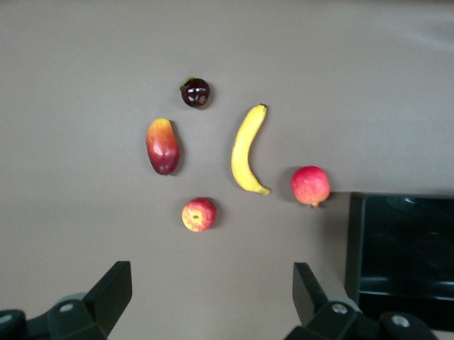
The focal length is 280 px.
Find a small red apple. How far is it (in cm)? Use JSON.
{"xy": [199, 212], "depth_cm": 56.4}
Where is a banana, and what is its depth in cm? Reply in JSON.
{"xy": [251, 124], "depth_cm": 56.6}
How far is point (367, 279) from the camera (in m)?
0.593
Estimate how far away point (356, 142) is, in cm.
57.6
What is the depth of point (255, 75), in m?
0.591
